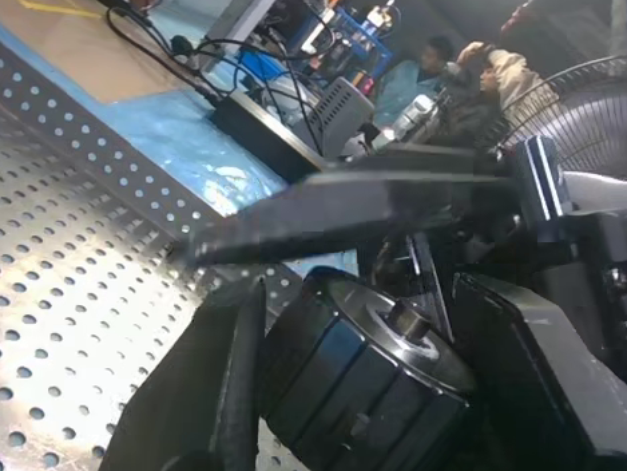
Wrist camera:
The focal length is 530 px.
What is the depth value of pixel (11, 360)?
A: 21.2cm
B: 9.9cm
A
In this picture, how far from the camera is pixel (98, 27)?
A: 34.5cm
B: 71.7cm
B
Of the two, pixel (106, 456) and pixel (227, 177), which is closest to the camera?
A: pixel (106, 456)
B: pixel (227, 177)
A
Need the farther of pixel (340, 320) and pixel (218, 416) from the camera.
A: pixel (340, 320)
B: pixel (218, 416)
A
Pixel (384, 454) is how far from the camera?
A: 4.5cm
B: 14.0cm
C: 7.9cm
D: 24.5cm
C
Give the 3D distance separating pixel (11, 360) and pixel (218, 416).
A: 11.3cm
B: 18.7cm
B
